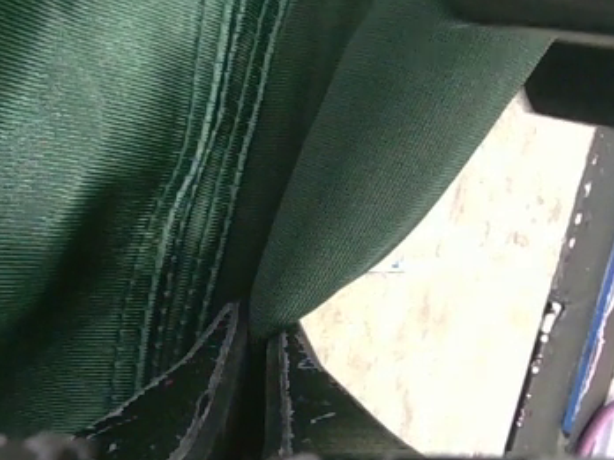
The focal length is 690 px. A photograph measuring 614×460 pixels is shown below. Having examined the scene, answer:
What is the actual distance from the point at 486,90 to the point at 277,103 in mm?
44

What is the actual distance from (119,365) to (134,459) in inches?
2.24

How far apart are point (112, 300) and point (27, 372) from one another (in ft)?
0.062

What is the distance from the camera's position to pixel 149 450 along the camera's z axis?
76 millimetres

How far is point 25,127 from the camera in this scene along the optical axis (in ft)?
0.332

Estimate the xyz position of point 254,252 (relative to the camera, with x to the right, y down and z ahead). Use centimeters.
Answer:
(-1.1, 0.5, 14.4)

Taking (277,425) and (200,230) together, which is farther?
(200,230)

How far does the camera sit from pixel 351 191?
14.0 centimetres

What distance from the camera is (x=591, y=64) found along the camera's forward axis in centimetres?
14.8

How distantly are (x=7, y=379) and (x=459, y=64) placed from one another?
0.102 metres

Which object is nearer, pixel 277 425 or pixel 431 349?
pixel 277 425

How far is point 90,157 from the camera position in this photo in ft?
0.366

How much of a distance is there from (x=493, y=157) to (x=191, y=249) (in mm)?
131

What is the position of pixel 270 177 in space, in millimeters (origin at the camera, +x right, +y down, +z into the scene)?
(-8, -11, 144)

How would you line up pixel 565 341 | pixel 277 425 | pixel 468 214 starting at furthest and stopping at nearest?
pixel 565 341, pixel 468 214, pixel 277 425

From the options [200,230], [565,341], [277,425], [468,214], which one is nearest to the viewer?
[277,425]

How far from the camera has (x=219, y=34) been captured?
0.127 m

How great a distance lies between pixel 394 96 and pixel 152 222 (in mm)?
54

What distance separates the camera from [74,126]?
108mm

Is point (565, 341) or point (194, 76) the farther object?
point (565, 341)

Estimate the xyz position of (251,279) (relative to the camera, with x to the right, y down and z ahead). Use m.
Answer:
(-0.012, 0.010, 0.145)

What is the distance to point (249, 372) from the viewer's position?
12.6 centimetres

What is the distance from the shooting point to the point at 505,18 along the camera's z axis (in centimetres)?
8.9
